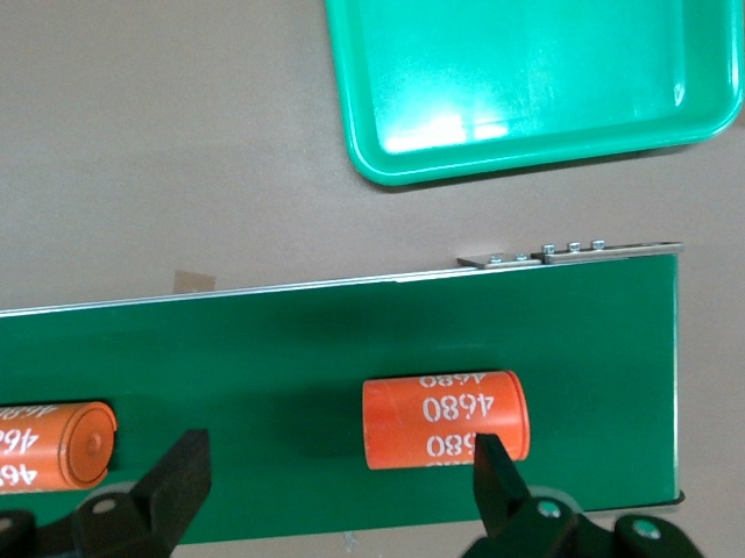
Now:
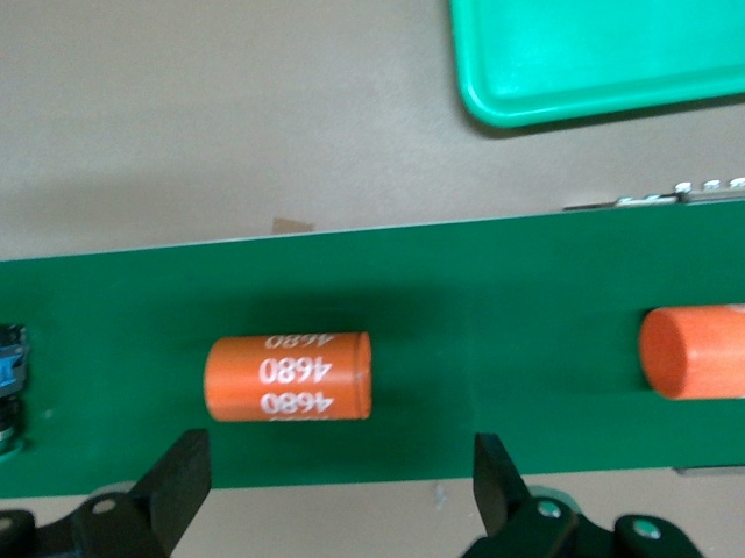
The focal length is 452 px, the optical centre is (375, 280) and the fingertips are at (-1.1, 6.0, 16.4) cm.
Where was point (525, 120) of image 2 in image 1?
[413, 178]
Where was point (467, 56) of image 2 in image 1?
[352, 119]
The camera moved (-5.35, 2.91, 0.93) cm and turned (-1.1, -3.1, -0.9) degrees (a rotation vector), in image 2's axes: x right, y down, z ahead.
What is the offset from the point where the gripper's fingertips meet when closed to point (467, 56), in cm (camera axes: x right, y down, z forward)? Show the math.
Match in image 1: (352, 119)
Lens distortion: small
Corrected for the turn = (352, 119) rotated by (1.1, 3.1, 0.9) degrees = (379, 109)
Shift in x = 379 - 467 = -88 px
Pixels from centre = 379 - 375 = 4 px
Depth = (focal length · move right - pixels from centre · move ahead) / shift = (452 · (-5.35) - 4 · 0.93) / (-88) = (-2418.2 - 3.72) / (-88) = -2421.92 / (-88) = 27.5 cm
Right of the camera ≈ 5.6 cm
Down from the camera ≈ -13.8 cm
Offset = (right, down, depth) - fingertips = (5.6, -13.8, 27.5) - (-1.1, 6.0, 16.4) = (6.7, -19.8, 11.1) cm
If I closed now, would that point be between the fingertips? no
